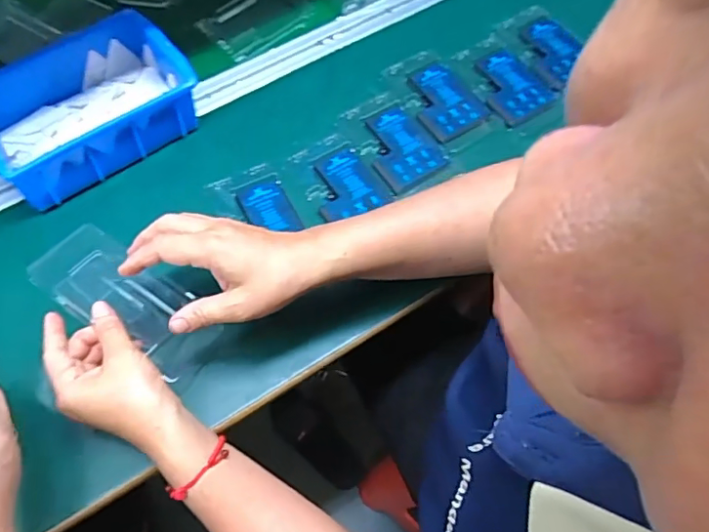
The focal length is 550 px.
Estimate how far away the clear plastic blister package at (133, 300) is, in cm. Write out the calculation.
Edges: (48, 250), (202, 360)
Physical span ≈ 16.3 cm
Span in the image = √((202 - 48)² + (360 - 250)²) = 189 px
Distance from the camera = focal length × physical span / span in the image = 550 × 16.3 / 189 = 47.4 cm
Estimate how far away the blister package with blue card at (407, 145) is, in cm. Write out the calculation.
Edges: (378, 112), (424, 181)
Physical span ≈ 8.4 cm
Span in the image = √((424 - 378)² + (181 - 112)²) = 83 px
Distance from the camera = focal length × physical span / span in the image = 550 × 8.4 / 83 = 55.7 cm
